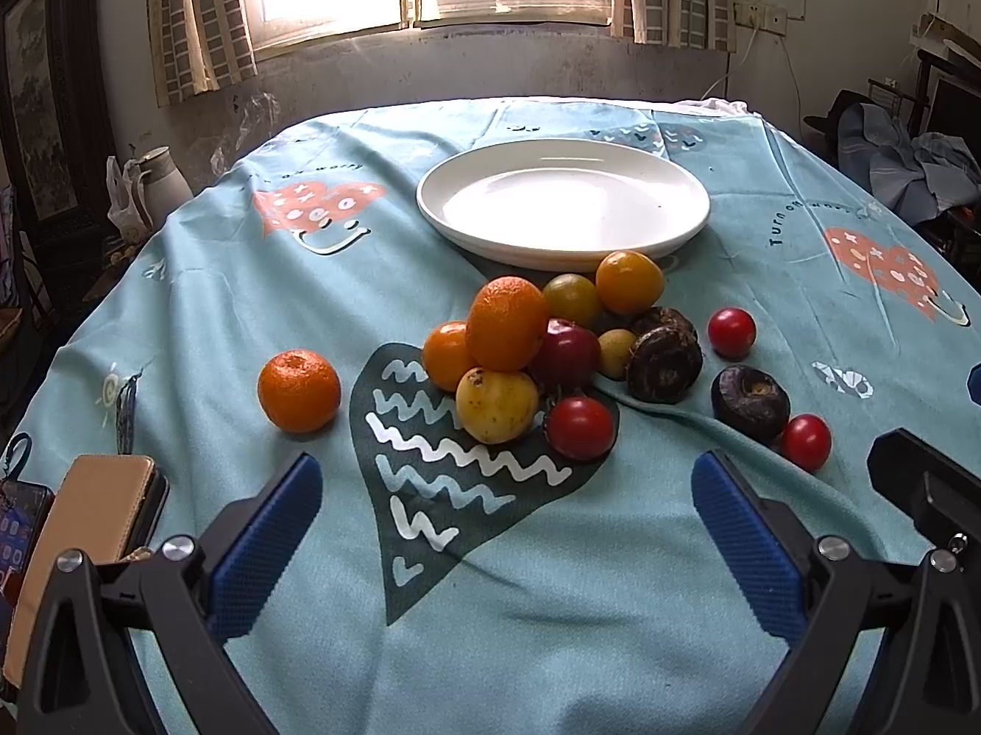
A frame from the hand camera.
Should someone behind the camera, looking the same way, grab the red fruit seen at 728,329 with their right or left hand to avoid reaching across their body?
1: right
2: left
Answer: 1
If the big mandarin seen at 299,392 and the red tomato seen at 581,429 were accidentally swapped, on which side of the big mandarin seen at 299,392 would the red tomato seen at 581,429 then be, left or right?
1: left
2: right
Answer: 1
If I drag the red tomato seen at 581,429 straight away from the big mandarin seen at 299,392, which way does it move in the image, right or left?
1: left
2: right
Answer: 2
Which image half, right or left, should the arm drop a lid in so it is on the other side from the red fruit seen at 728,329?
1: right
2: left
Answer: 2
